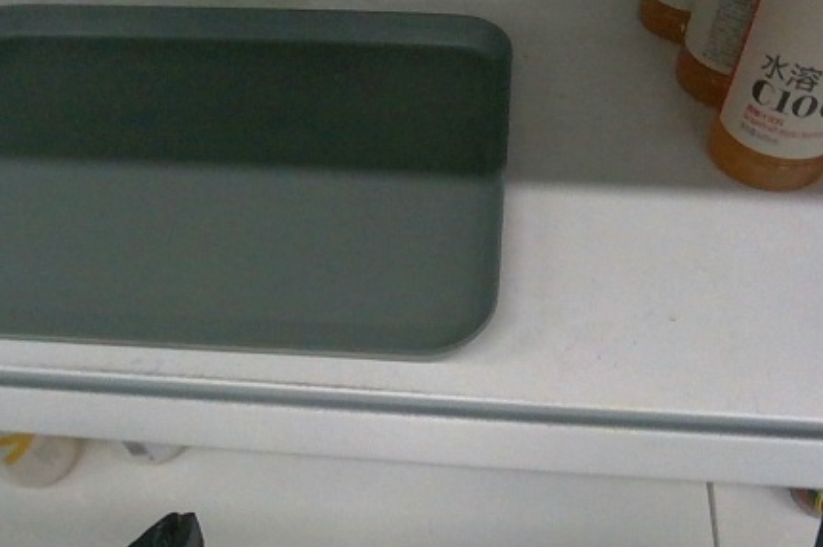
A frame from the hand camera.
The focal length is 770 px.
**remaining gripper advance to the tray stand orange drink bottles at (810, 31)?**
0.277 meters

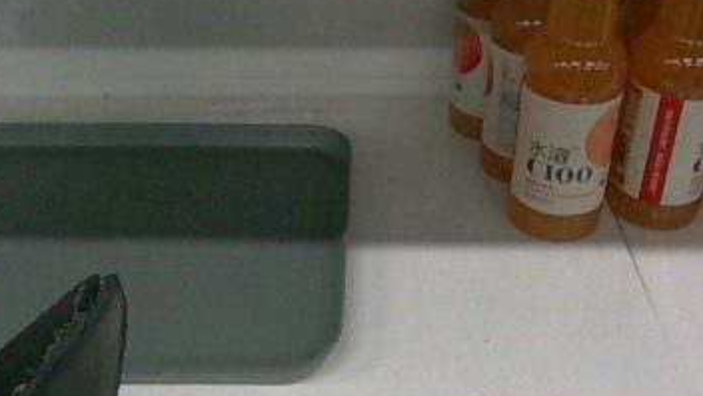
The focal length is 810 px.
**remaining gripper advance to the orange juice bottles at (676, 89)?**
0.362 meters

